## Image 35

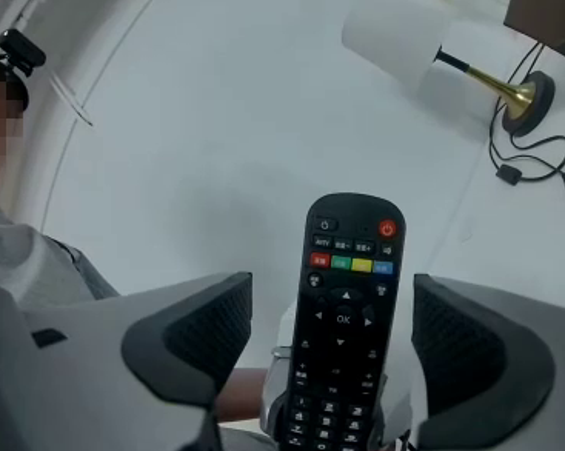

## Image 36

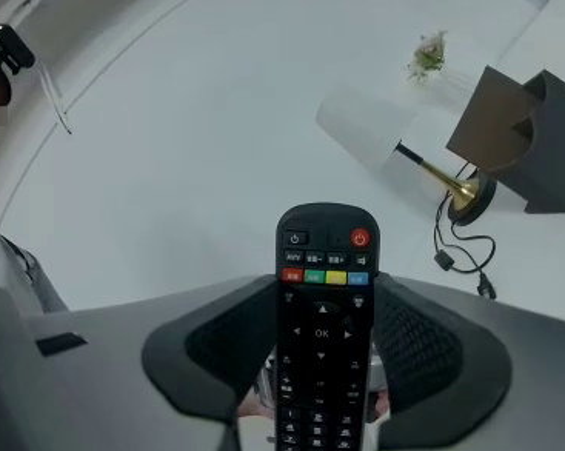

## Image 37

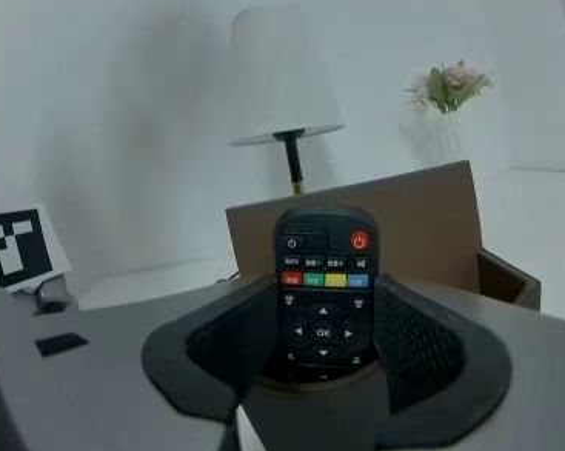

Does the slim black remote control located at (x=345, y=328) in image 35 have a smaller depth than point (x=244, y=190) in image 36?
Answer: Yes.
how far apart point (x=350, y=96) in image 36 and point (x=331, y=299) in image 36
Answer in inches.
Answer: 16 in.
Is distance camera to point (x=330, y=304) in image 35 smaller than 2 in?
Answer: No.
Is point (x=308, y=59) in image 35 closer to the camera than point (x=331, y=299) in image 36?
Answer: No.
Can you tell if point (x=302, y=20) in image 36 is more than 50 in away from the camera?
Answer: No.
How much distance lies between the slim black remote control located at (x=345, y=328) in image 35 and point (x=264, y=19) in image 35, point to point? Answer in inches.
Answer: 31 in.
